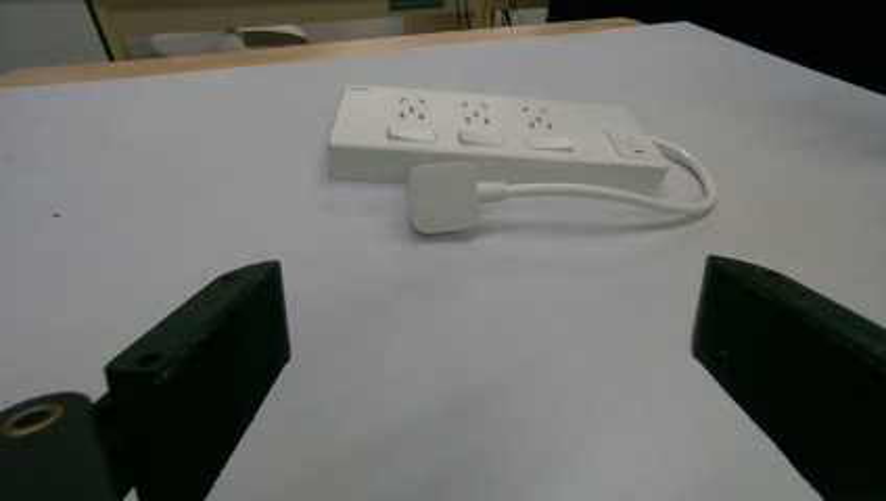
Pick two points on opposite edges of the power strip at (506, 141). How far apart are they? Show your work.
True span: about 21.1 cm
Edges: (332, 131), (659, 150)
Span in the image = sqrt((659 - 332)^2 + (150 - 131)^2) = 328 px
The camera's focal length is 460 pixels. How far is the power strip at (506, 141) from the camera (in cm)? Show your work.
Distance = focal length * true span / span in the image = 460 * 21.1 / 328 = 29.6 cm
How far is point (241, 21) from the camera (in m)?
1.29
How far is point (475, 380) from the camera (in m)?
0.18
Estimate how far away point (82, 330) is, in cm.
18.4
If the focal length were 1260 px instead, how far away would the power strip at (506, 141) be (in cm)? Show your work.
Distance = focal length * true span / span in the image = 1260 * 21.1 / 328 = 81.1 cm
